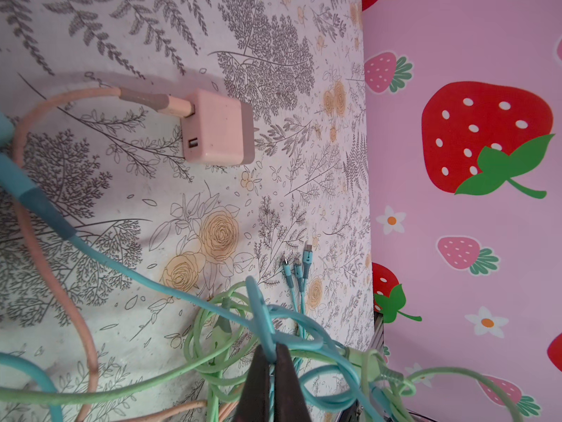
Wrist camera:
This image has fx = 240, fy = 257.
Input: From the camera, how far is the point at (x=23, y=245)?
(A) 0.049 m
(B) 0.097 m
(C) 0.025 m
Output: (B) 0.097 m
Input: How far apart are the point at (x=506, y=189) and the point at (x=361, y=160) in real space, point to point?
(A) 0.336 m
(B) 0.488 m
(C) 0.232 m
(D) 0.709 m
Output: (C) 0.232 m
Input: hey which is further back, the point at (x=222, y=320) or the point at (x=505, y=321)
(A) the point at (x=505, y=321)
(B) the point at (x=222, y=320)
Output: (A) the point at (x=505, y=321)
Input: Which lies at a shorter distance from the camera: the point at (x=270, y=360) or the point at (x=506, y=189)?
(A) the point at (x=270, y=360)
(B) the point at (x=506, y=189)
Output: (A) the point at (x=270, y=360)
